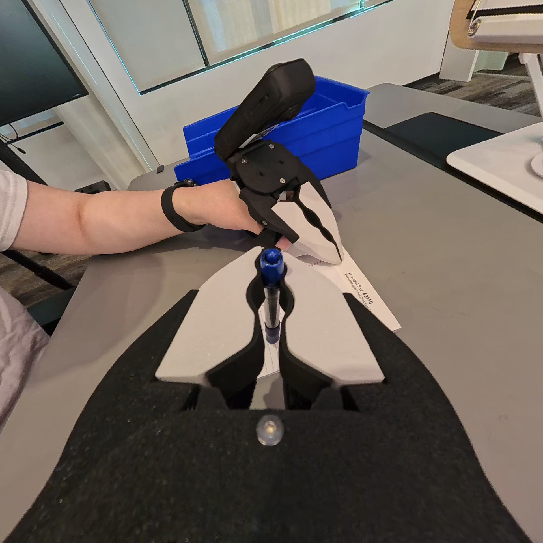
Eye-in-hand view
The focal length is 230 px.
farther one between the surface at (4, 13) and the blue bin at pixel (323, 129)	the surface at (4, 13)
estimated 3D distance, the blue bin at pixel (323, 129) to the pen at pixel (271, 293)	30 centimetres
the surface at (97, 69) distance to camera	191 centimetres
